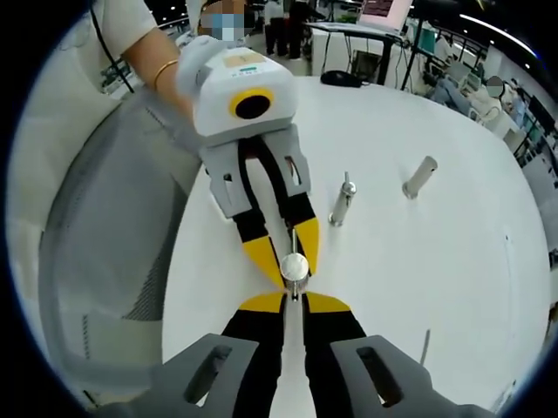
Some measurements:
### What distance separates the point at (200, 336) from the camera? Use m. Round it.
Roughly 0.15 m.

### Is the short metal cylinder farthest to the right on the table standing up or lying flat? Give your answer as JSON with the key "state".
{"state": "standing up"}

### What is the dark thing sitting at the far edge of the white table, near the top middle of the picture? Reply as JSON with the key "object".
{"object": "black computer mouse"}

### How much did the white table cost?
The photo can't tell me what the table cost.

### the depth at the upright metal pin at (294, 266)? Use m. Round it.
Roughly 0.12 m.

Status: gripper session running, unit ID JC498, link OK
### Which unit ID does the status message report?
Unit ID JC498

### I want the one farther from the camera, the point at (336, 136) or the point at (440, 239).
The point at (336, 136).

